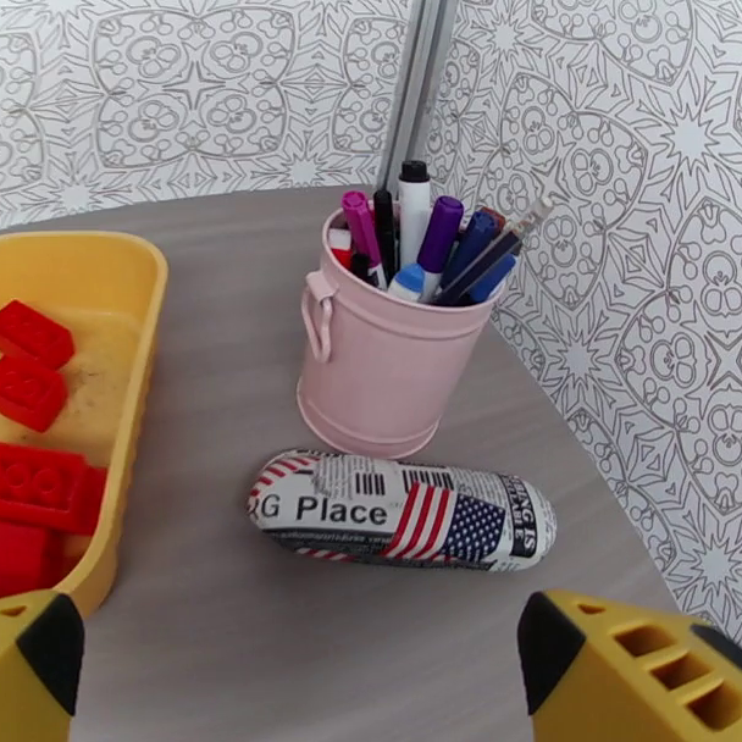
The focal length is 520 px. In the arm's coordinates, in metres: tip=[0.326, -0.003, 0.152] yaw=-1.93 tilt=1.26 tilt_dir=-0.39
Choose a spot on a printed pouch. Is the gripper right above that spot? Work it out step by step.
Printed pouch: at (399, 511)
Spot straight below the gripper: (290, 714)
Offset right in the picture ≈ 0.047 m
Offset up in the picture ≈ 0.088 m
Picture right, in the arm's axes = (cos(yaw), sin(yaw)) = (cos(-1.93), sin(-1.93)) = (-0.352, -0.936)
Picture up, in the arm's axes = (-sin(yaw), cos(yaw)) = (0.936, -0.352)
Move = offset right * picture right + offset up * picture up = 0.047 * (-0.352, -0.936) + 0.088 * (0.936, -0.352) = (0.066, -0.075) m
Target = tip + move = (0.326, -0.003) + (0.066, -0.075) = (0.392, -0.078) m
Distance to move = sqrt(0.066^2 + (-0.075)^2) = 0.100 m
Lined up (within 0.02 m)? 0.100 >= 0.02, so no
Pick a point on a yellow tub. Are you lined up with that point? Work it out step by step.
Yellow tub: at (137, 366)
Spot straight below the gripper: (290, 714)
Offset right in the picture ≈ -0.076 m
Offset up in the picture ≈ 0.136 m
Picture right, in the arm's axes = (cos(yaw), sin(yaw)) = (cos(-1.93), sin(-1.93)) = (-0.352, -0.936)
Picture up, in the arm's axes = (-sin(yaw), cos(yaw)) = (0.936, -0.352)
Move = offset right * picture right + offset up * picture up = -0.076 * (-0.352, -0.936) + 0.136 * (0.936, -0.352) = (0.154, 0.023) m
Target = tip + move = (0.326, -0.003) + (0.154, 0.023) = (0.480, 0.020) m
Distance to move = sqrt(0.154^2 + 0.023^2) = 0.156 m
Lined up (within 0.02 m)? 0.156 >= 0.02, so no
